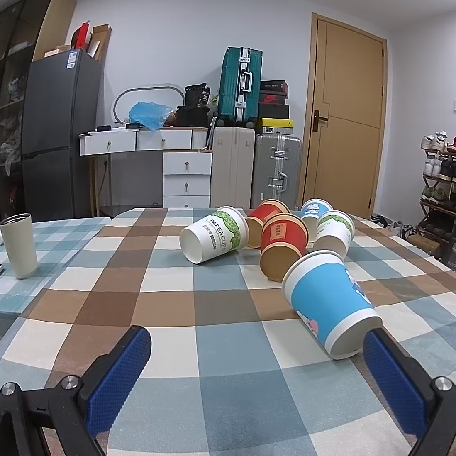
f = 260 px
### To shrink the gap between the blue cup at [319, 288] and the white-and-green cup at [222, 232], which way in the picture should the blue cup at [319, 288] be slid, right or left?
left

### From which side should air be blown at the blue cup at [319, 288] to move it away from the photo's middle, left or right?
left

